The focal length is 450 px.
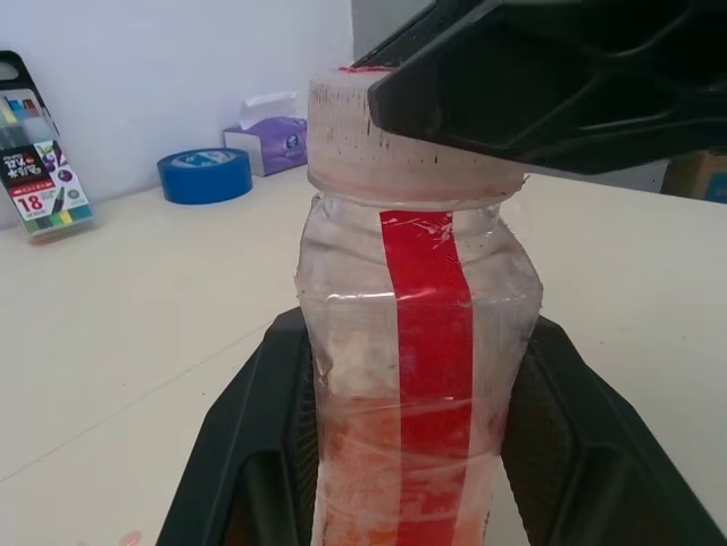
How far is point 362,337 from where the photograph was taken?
0.065m

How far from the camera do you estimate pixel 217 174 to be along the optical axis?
0.562 m

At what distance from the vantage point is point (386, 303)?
6.3 cm

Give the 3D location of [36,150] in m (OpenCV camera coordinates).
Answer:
(-0.343, -0.129, 0.465)

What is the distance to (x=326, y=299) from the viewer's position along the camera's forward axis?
0.065 metres

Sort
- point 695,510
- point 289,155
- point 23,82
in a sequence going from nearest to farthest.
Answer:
point 695,510, point 23,82, point 289,155

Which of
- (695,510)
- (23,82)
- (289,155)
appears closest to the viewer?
(695,510)

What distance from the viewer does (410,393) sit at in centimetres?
6.7

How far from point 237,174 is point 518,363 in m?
0.567

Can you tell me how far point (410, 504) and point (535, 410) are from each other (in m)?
0.028

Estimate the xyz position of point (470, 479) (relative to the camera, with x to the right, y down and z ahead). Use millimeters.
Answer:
(18, 35, 76)

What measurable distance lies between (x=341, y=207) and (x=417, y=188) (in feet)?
0.040

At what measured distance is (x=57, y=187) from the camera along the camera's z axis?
0.471m

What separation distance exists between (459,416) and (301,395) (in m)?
0.024

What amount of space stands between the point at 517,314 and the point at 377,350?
0.83 inches

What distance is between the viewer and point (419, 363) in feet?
0.213

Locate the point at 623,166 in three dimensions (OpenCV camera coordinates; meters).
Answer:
(0.034, -0.014, 0.058)

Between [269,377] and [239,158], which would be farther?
[239,158]

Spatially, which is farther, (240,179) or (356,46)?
(356,46)

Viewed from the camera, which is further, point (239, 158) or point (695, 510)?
point (239, 158)

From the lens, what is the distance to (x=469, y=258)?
0.066m

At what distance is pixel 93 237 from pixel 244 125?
0.279 metres

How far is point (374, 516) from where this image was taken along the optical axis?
0.258 ft
